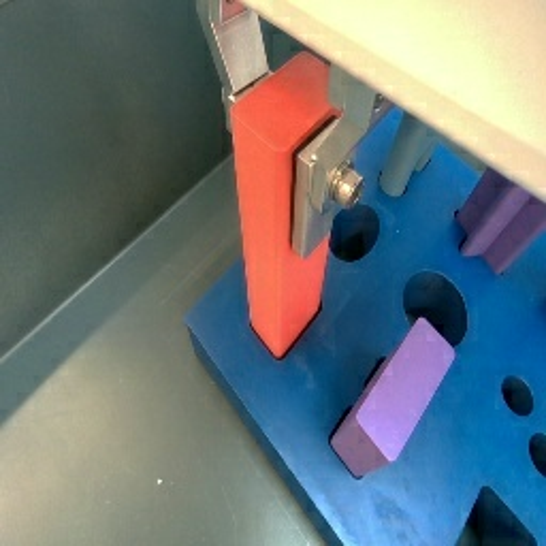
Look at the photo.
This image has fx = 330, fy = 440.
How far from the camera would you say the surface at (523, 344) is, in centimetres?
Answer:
Approximately 20.9 centimetres.
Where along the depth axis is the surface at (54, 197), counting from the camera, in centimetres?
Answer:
I'd say 22.6 centimetres.
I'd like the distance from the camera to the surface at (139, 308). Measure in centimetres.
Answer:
It's 25.9 centimetres away.
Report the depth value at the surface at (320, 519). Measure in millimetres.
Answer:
Around 177 millimetres.
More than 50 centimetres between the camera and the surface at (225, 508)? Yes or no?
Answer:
No
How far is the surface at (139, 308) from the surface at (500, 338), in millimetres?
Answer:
roughly 253 millimetres
